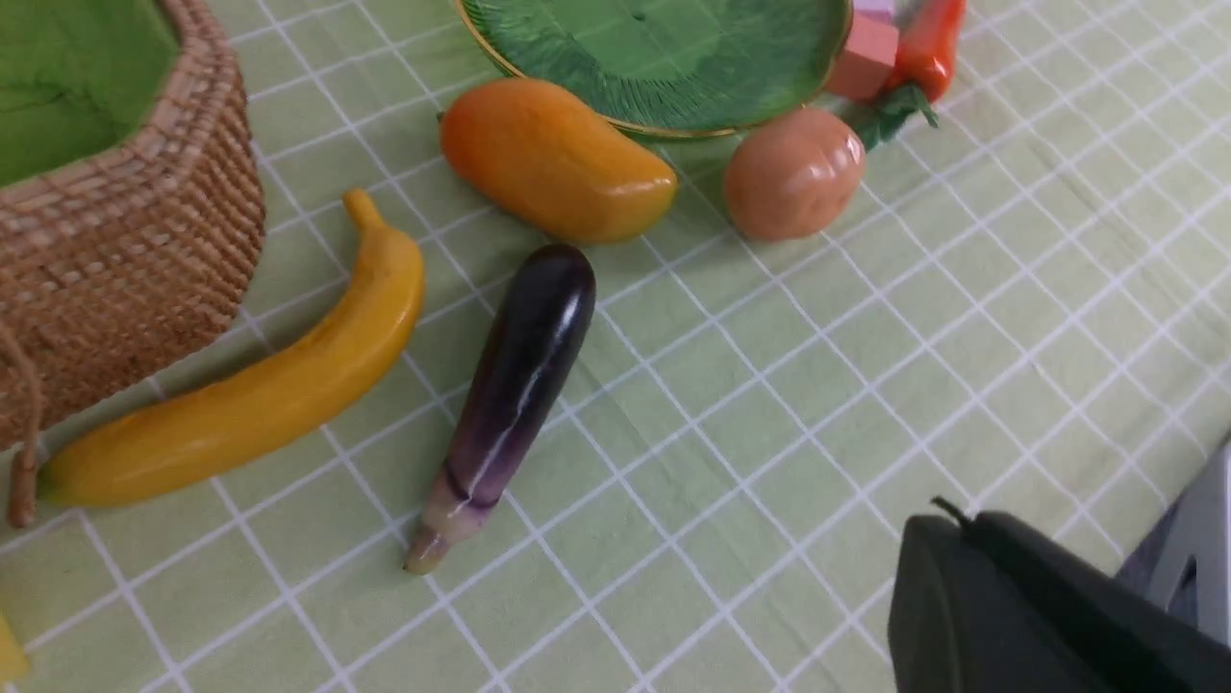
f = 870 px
(1) If the glossy dark purple eggplant were pushed straight away from the carrot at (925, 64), which way would it move from the camera's view, left or right?
Solution: left
(2) If the glossy dark purple eggplant drifted to the right in the image and the carrot didn't move, would the two get closer horizontally?
Solution: yes
